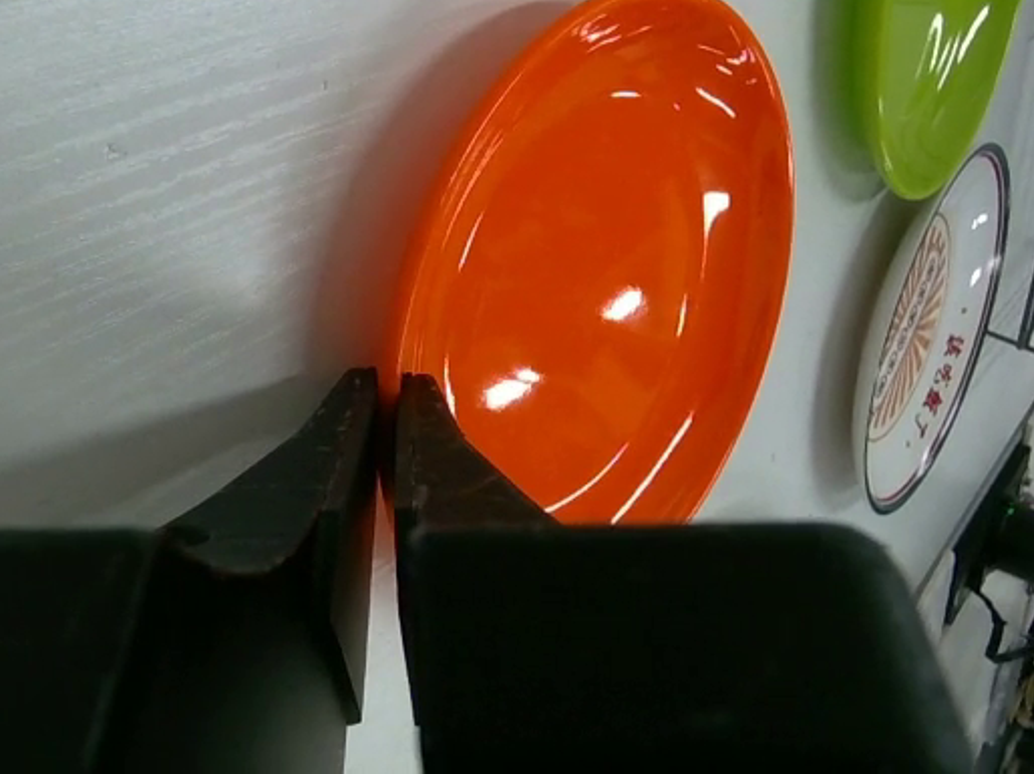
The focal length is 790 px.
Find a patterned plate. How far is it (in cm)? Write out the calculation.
Location: (940, 286)
Edge pixels: (873, 505), (983, 146)
Span in the image = sqrt((983 - 873)^2 + (505 - 146)^2) = 375 px
Real span: about 18.2 cm
Distance = focal length * real span / span in the image = 790 * 18.2 / 375 = 38.3 cm
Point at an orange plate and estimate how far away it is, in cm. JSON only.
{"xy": [600, 256], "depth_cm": 18.7}
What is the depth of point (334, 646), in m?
0.077
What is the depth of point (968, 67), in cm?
32.6
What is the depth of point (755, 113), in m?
0.200
